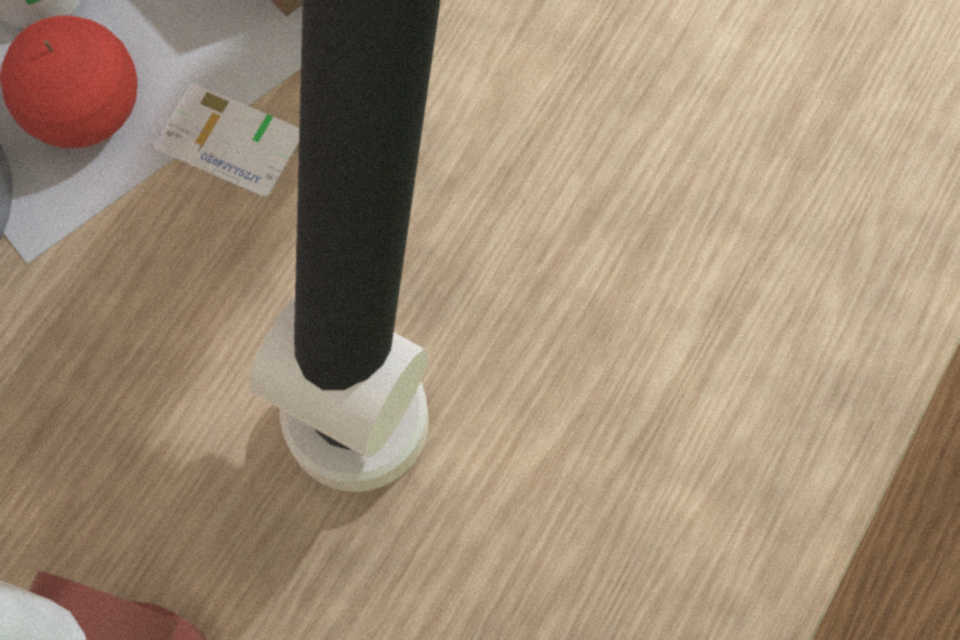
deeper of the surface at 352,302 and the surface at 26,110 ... the surface at 26,110
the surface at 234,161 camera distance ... 875 mm
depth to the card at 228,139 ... 880 mm
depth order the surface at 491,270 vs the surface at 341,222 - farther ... the surface at 491,270
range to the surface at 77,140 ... 839 mm
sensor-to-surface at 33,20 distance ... 894 mm
